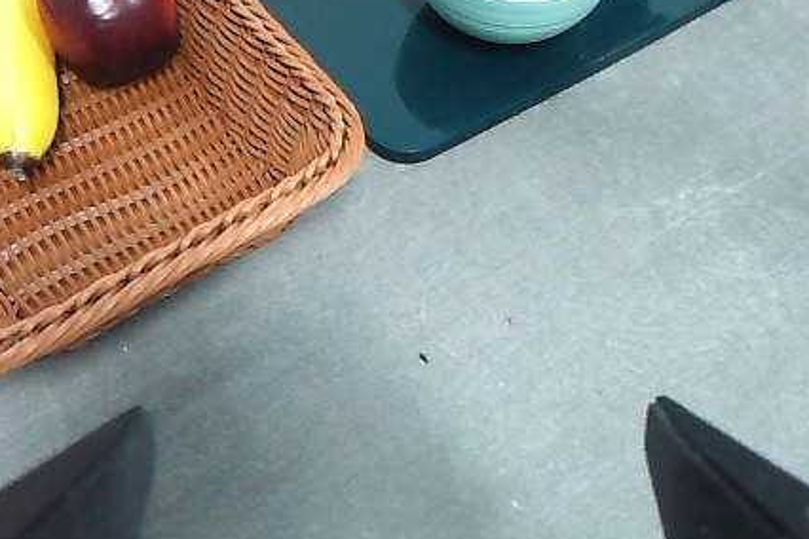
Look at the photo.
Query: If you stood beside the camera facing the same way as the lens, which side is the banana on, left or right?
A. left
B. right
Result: A
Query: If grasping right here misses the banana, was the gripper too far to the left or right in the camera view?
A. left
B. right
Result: B
